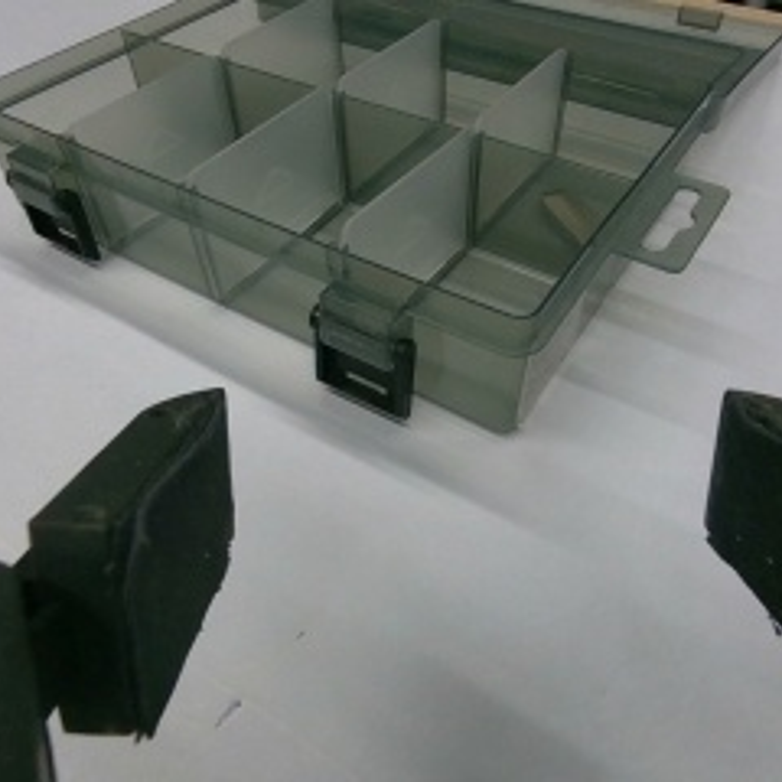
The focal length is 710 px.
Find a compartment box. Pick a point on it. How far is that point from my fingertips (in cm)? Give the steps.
Where the fingertips would meet: at (465, 431), depth ~ 11.2 cm
Compartment box: at (379, 167), depth ~ 22.7 cm
Ahead = object depth - fingertip depth = 22.7 - 11.2 = 11.5 cm
Right of the fingertips ~ -1.8 cm
Down from the fingertips ~ -7.8 cm
Straight-line distance = sqrt(ahead**2 + right**2 + down**2) = sqrt(11.5**2 + (-1.8)**2 + (-7.8)**2) = 14.0 cm
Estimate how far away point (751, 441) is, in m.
0.086
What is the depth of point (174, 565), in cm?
7.5
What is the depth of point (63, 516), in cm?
6.4
